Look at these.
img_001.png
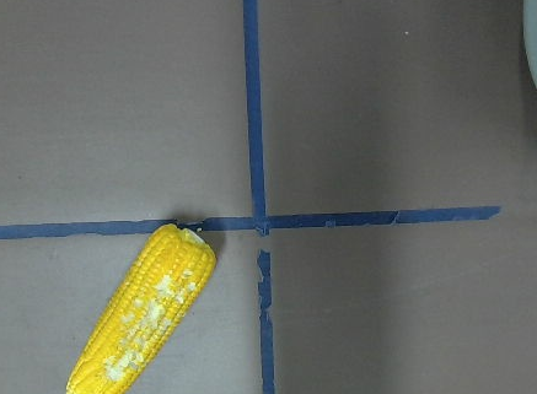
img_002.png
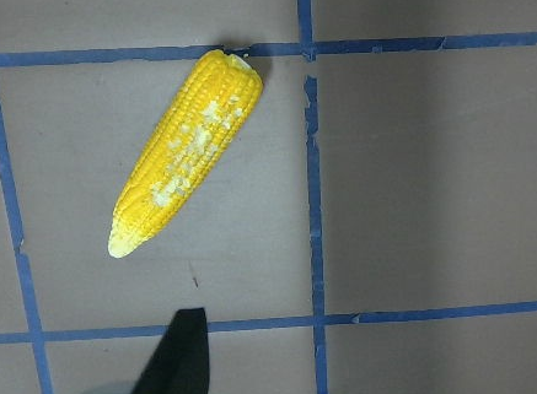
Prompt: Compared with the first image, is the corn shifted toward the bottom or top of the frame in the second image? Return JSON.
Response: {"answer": "top"}

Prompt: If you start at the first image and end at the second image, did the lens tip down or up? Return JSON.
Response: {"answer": "down"}

